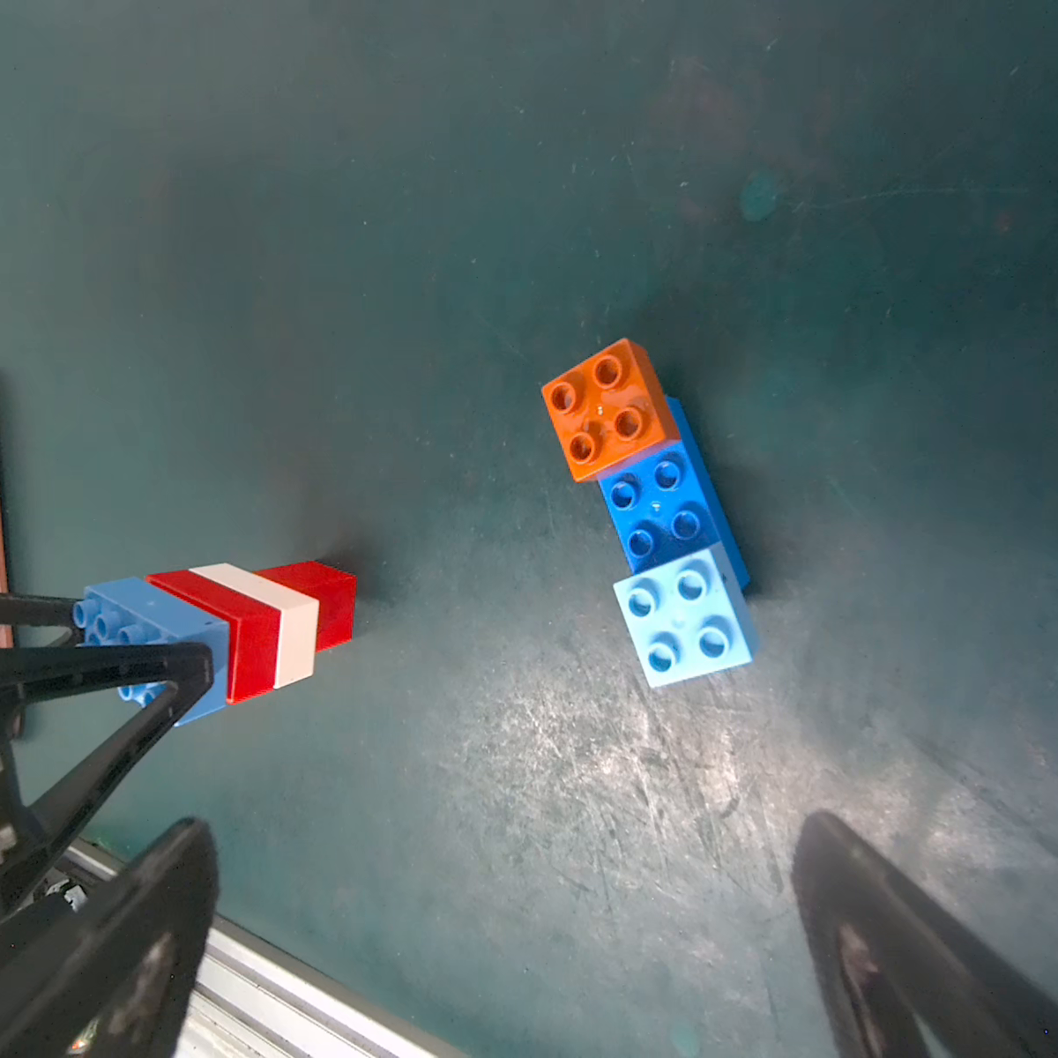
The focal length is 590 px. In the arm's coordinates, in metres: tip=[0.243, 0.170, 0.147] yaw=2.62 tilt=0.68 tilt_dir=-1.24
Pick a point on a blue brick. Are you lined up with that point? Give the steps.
Blue brick: pixel (659, 509)
Spot straight below the gripper: (657, 691)
Error right in the picture ≈ -0.006 m
Error up in the picture ≈ 0.052 m
Picture right, in the arm's axes = (cos(yaw), sin(yaw)) = (cos(2.62), sin(2.62)) = (-0.867, 0.498)
Picture up, in the arm's axes = (-sin(yaw), cos(yaw)) = (-0.498, -0.867)
Move = error right × picture right + error up × picture up = -0.006 × (-0.867, 0.498) + 0.052 × (-0.498, -0.867) = (-0.021, -0.048) m
Goal = tip + move = (0.243, 0.170) + (-0.021, -0.048) = (0.222, 0.122) m
Distance to move = √((-0.021)² + (-0.048)²) = 0.052 m
Lined up (within 0.02 m)? 0.052 ≥ 0.02, so no
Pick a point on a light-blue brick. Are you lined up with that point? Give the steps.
Light-blue brick: pixel (685, 614)
Spot straight below the gripper: (657, 691)
Error right in the picture ≈ 0.008 m
Error up in the picture ≈ 0.023 m
Picture right, in the arm's axes = (cos(yaw), sin(yaw)) = (cos(2.62), sin(2.62)) = (-0.867, 0.498)
Picture up, in the arm's axes = (-sin(yaw), cos(yaw)) = (-0.498, -0.867)
Move = error right × picture right + error up × picture up = 0.008 × (-0.867, 0.498) + 0.023 × (-0.498, -0.867) = (-0.018, -0.016) m
Goal = tip + move = (0.243, 0.170) + (-0.018, -0.016) = (0.225, 0.154) m
Distance to move = √((-0.018)² + (-0.016)²) = 0.024 m
Lined up (within 0.02 m)? 0.024 ≥ 0.02, so no
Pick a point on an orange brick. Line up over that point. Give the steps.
Orange brick: pixel (611, 408)
Spot straight below the gripper: (657, 691)
Error right in the picture ≈ -0.015 m
Error up in the picture ≈ 0.081 m
Picture right, in the arm's axes = (cos(yaw), sin(yaw)) = (cos(2.62), sin(2.62)) = (-0.867, 0.498)
Picture up, in the arm's axes = (-sin(yaw), cos(yaw)) = (-0.498, -0.867)
Move = error right × picture right + error up × picture up = -0.015 × (-0.867, 0.498) + 0.081 × (-0.498, -0.867) = (-0.027, -0.078) m
Goal = tip + move = (0.243, 0.170) + (-0.027, -0.078) = (0.216, 0.092) m
Distance to move = √((-0.027)² + (-0.078)²) = 0.083 m
Lined up to begin with (within 0.02 m)? 0.083 ≥ 0.02, so no
